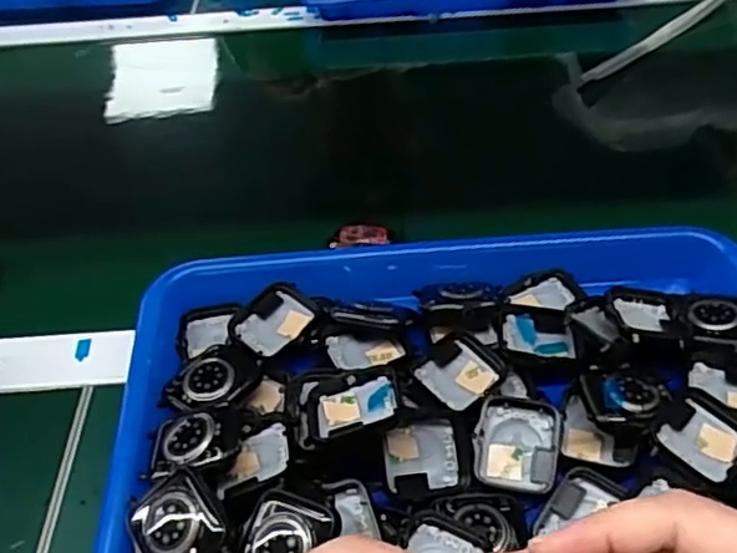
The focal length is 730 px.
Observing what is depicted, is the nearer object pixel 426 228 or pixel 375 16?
pixel 375 16

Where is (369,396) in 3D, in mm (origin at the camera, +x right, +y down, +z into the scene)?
(0, 54, 328)

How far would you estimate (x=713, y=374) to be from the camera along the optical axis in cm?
35.4

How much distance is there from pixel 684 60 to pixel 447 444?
2.311 feet

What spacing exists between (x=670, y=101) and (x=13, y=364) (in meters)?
0.800

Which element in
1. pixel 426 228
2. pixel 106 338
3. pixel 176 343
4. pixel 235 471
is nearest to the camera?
pixel 235 471

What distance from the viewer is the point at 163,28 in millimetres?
740

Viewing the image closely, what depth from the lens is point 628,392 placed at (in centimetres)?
33.2

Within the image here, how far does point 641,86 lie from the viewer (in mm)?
883

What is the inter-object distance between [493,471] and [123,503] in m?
0.160

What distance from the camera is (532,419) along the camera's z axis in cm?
33.7

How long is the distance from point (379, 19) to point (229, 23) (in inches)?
5.90

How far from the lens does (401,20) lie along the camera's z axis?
0.716 metres

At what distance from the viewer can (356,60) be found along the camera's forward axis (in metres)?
0.747

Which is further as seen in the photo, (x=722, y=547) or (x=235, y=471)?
(x=235, y=471)

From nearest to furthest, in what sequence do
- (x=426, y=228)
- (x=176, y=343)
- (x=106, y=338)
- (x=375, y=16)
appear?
(x=176, y=343), (x=106, y=338), (x=375, y=16), (x=426, y=228)

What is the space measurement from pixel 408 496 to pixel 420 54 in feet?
1.729

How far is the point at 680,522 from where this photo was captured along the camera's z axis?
0.665 ft

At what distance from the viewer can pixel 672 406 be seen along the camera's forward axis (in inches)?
12.89

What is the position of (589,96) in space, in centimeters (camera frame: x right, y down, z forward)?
(18.8, -15.3, 62.0)

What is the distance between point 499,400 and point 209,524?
140 millimetres

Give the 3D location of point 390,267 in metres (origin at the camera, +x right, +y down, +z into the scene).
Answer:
(0.013, -0.005, 0.425)

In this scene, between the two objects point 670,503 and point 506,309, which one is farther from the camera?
point 506,309
